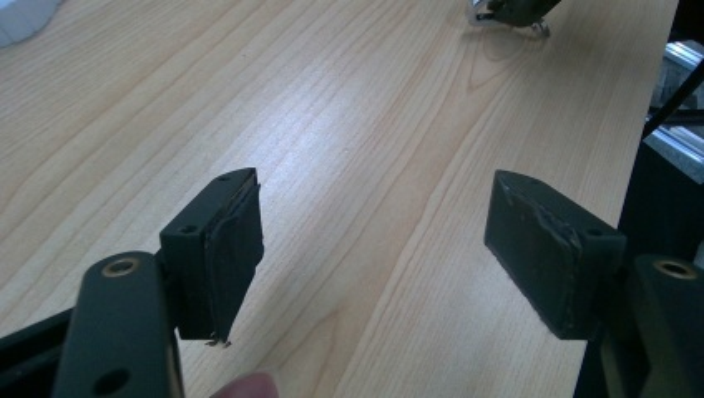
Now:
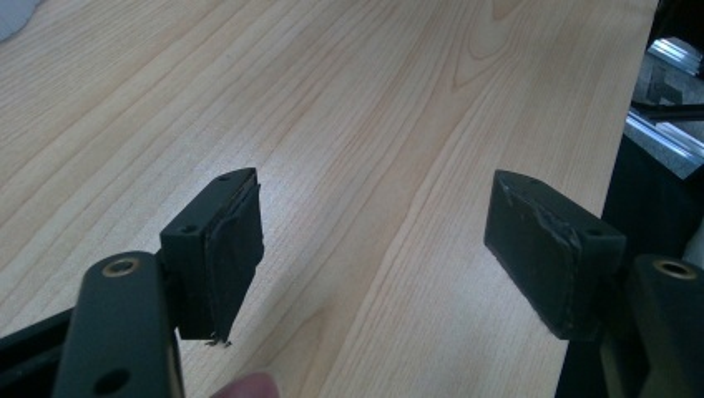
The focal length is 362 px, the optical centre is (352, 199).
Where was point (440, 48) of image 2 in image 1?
[456, 49]
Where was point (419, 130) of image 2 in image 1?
[434, 131]
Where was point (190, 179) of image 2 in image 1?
[206, 178]
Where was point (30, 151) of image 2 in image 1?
[50, 148]
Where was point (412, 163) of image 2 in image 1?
[427, 164]
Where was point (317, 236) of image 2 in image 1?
[332, 236]
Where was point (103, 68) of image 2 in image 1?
[122, 67]
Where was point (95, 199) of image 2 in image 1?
[113, 196]
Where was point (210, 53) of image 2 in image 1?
[226, 53]
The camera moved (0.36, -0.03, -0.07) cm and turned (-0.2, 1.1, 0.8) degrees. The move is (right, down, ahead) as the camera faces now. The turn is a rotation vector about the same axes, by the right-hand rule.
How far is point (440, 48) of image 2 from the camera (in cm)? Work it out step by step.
In image 1: (456, 49)
Lens distortion: small
Without the rotation = (456, 49) rotated by (0.2, -1.1, -0.8) degrees = (447, 47)
Shift in x = 447 - 440 = 7 px, too small to triangulate
Estimated depth ≈ 21.0 cm
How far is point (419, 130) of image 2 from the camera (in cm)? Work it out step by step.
In image 1: (434, 131)
Lens distortion: small
Without the rotation = (434, 131) rotated by (0.2, -1.1, -0.8) degrees = (426, 129)
Shift in x = 426 - 419 = 7 px, too small to triangulate
Estimated depth ≈ 18.4 cm
